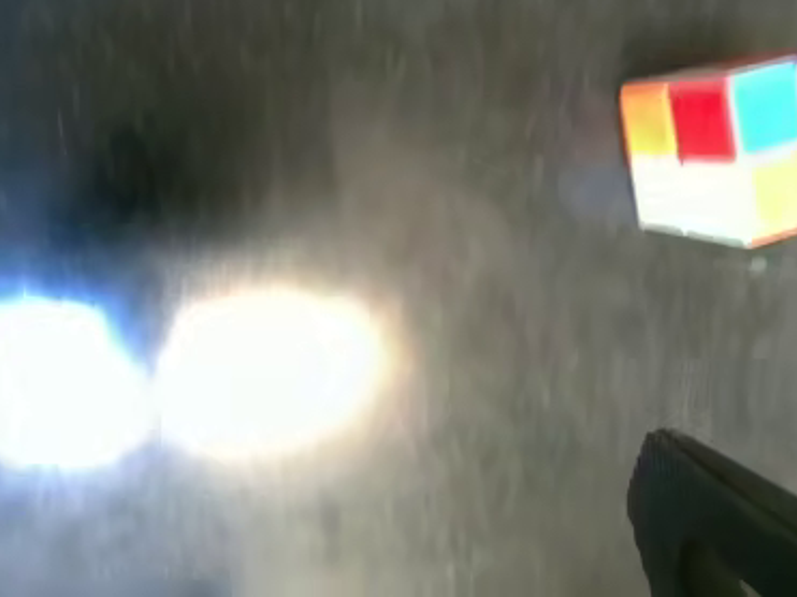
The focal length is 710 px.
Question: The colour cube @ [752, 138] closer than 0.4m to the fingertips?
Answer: Yes.

